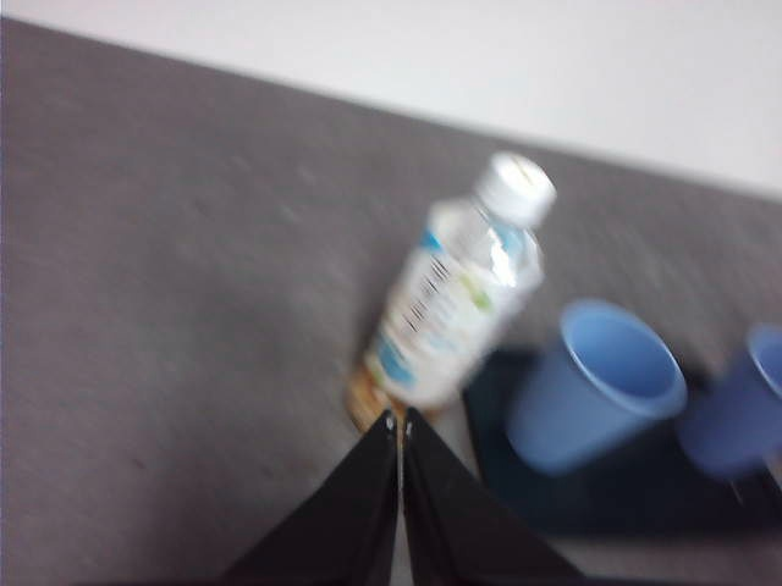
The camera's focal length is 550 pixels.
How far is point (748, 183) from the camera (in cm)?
86.0
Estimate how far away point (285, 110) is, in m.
0.642
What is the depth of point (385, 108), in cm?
71.0
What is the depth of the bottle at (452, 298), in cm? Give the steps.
Real span ≈ 6.0 cm
Edge pixels: (402, 274), (503, 323)
Span in pixels = sqrt((503 - 402)^2 + (323 - 274)^2) = 112 px
Depth = focal length * real span / span in pixels = 550 * 6.0 / 112 = 29.5 cm
